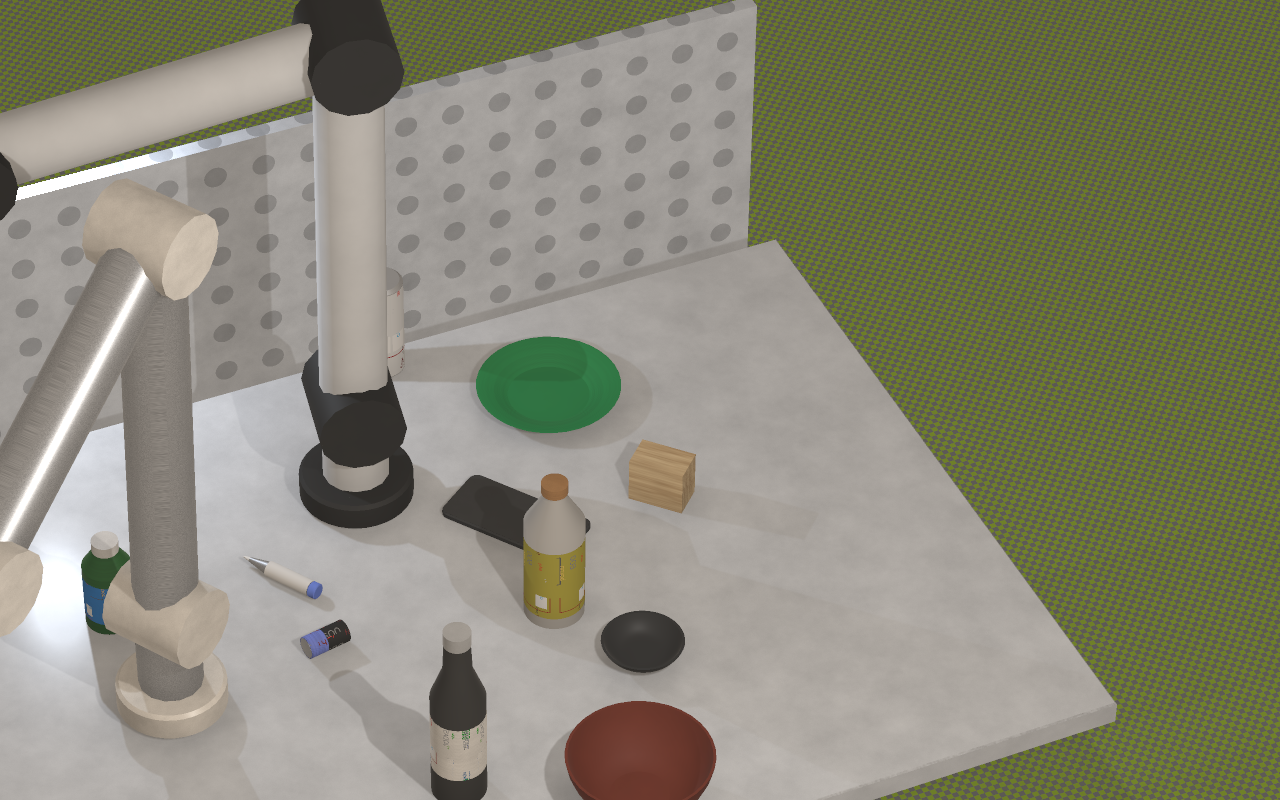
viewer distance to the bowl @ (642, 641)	5.16 metres
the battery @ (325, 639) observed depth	5.13 metres
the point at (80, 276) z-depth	5.39 metres
